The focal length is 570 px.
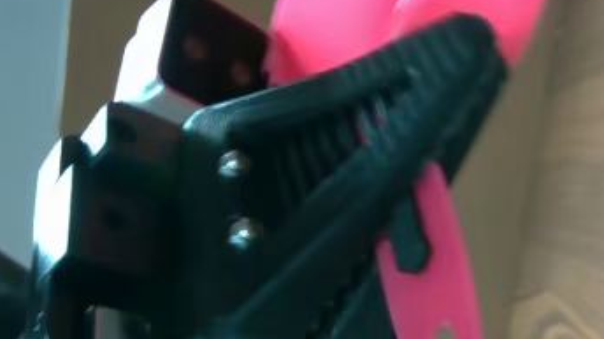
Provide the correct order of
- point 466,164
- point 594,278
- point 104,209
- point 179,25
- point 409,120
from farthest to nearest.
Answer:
point 466,164 > point 594,278 > point 179,25 > point 104,209 > point 409,120

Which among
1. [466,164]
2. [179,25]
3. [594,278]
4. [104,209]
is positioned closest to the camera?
[104,209]

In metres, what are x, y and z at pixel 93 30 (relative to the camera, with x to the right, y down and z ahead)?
(-0.319, -0.212, 0.903)

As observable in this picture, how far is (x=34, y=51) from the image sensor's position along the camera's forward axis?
84.67 inches

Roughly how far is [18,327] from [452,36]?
15.9 cm

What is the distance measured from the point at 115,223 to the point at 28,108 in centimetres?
224.8

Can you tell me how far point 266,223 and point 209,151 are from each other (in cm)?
2.6

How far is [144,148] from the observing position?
147mm

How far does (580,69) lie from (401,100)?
71.8 centimetres

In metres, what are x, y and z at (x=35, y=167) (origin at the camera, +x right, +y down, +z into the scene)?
(-0.982, -0.004, 2.150)

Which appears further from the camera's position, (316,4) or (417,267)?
(316,4)

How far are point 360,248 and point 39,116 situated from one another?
2269mm

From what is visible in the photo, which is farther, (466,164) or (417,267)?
(466,164)

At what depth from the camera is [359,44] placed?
189 millimetres

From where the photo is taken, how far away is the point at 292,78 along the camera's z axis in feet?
0.664

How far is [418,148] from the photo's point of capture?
0.371ft

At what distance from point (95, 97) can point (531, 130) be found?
2.193 feet

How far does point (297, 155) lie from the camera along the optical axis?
14.1cm

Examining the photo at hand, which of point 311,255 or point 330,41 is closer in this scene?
point 311,255

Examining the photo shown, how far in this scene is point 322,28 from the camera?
0.199 m

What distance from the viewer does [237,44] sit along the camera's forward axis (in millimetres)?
203

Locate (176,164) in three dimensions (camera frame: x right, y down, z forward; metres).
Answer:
(-0.032, -0.001, 0.150)

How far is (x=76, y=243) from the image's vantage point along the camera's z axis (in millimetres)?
130
